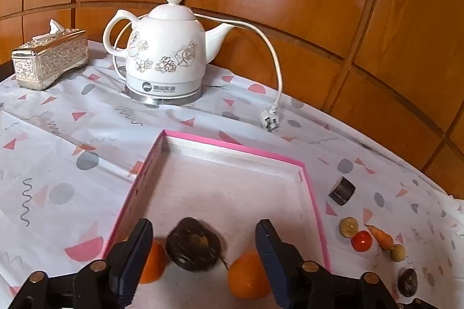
Q1. To keep a tool well away from the orange fruit at (x=247, y=279), on which side of the small brownish round fruit at (x=349, y=225) should it wait, left or right in the image?
A1. right

Q2. Hooking the small brownish round fruit at (x=349, y=225) and towing it leftward across the picture would take it which way, toward the centre or away from the centre?
A2. toward the centre

